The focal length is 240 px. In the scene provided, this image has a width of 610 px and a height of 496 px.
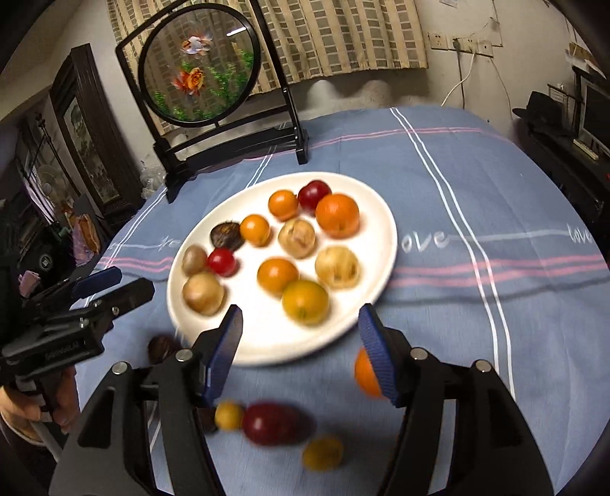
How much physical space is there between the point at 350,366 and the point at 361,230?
0.457 ft

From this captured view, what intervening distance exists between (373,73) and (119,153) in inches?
61.84

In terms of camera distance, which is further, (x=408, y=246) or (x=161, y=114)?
(x=161, y=114)

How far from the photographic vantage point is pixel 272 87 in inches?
30.70

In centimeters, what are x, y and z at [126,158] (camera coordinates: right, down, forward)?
(-120.9, -62.4, 118.6)

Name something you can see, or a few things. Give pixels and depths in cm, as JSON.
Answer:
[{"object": "black stand", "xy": [229, 149], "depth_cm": 48.4}, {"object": "orange", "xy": [366, 376], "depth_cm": 13.1}, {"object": "white plate", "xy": [385, 225], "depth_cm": 21.5}, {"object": "dark mangosteen", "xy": [228, 237], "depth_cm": 27.4}, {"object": "striped tan fruit", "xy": [297, 237], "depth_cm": 22.8}]

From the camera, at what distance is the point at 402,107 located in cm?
47.2

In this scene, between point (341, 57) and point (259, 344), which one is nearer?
point (259, 344)

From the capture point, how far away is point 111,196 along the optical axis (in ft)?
4.249

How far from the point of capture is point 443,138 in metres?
0.330

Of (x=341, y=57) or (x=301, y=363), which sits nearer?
(x=301, y=363)

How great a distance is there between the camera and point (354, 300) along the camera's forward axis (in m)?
0.188

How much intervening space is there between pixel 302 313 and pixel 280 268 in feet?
0.165

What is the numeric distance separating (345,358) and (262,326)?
0.081 meters

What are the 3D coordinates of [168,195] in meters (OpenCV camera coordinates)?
(-0.326, -0.131, 0.495)

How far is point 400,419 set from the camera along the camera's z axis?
0.396 ft

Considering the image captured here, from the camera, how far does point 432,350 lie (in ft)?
0.481

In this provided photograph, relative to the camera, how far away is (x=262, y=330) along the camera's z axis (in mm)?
201
